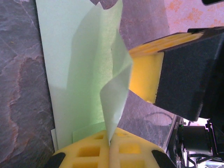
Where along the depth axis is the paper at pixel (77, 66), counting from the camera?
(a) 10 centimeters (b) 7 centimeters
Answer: a
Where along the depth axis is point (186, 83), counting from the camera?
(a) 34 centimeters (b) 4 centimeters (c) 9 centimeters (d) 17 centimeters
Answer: c
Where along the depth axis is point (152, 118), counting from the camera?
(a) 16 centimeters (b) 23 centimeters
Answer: b
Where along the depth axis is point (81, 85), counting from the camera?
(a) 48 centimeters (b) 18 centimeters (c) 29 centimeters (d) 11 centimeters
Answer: d
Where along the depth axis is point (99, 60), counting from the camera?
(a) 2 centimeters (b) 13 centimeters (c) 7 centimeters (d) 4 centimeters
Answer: b
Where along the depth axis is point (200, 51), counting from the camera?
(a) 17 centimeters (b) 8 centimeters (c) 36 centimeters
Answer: b
